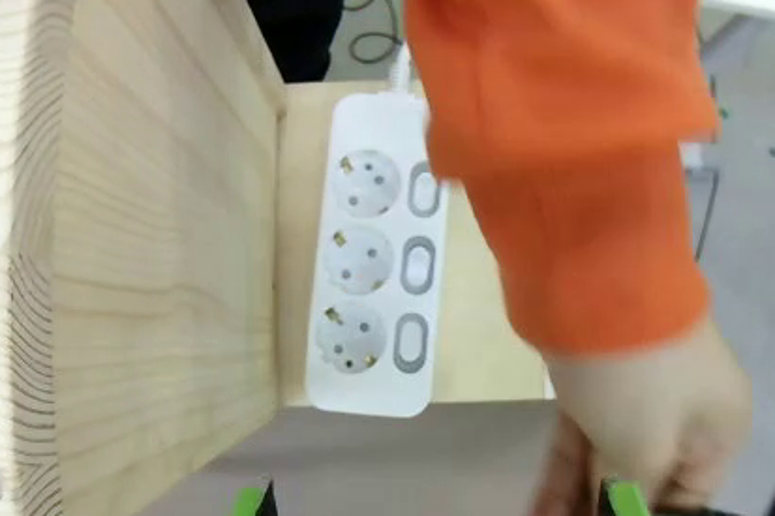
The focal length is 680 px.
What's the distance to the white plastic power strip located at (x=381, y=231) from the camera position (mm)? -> I'd estimate 366 millimetres.
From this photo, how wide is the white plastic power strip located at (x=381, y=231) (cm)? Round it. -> I'd put it at 7 centimetres.
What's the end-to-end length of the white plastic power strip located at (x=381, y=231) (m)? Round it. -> That's around 0.18 metres.
